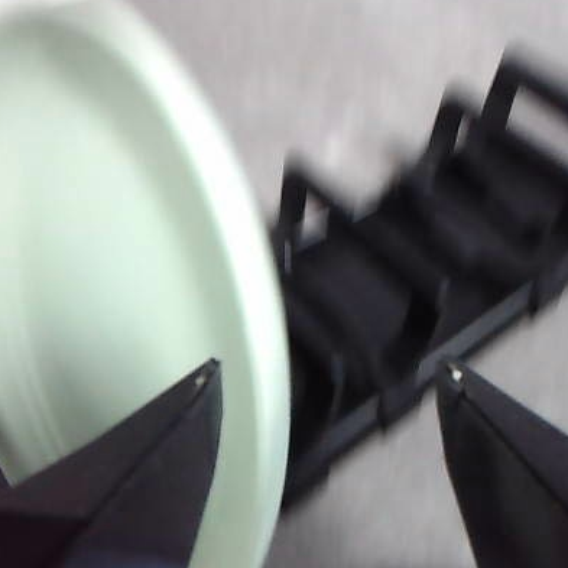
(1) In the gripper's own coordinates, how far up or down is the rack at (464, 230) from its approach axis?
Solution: 5.2 cm down
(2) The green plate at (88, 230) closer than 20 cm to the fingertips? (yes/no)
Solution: yes
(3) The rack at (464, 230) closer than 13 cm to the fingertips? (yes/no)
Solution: no
